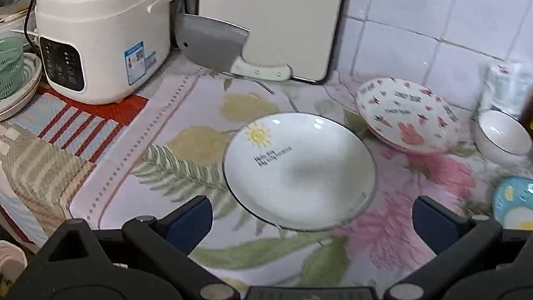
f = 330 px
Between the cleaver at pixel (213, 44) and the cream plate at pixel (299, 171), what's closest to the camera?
cream plate
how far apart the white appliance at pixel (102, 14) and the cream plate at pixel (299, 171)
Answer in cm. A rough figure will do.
37
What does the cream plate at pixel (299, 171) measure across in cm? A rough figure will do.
21
